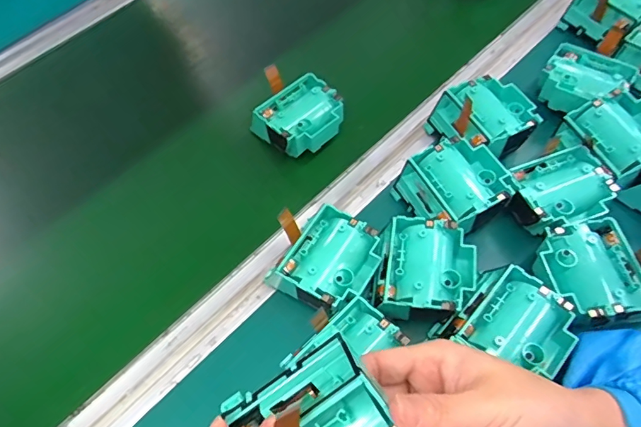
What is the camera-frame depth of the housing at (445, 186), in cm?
39.4
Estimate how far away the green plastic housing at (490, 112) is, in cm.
43.2
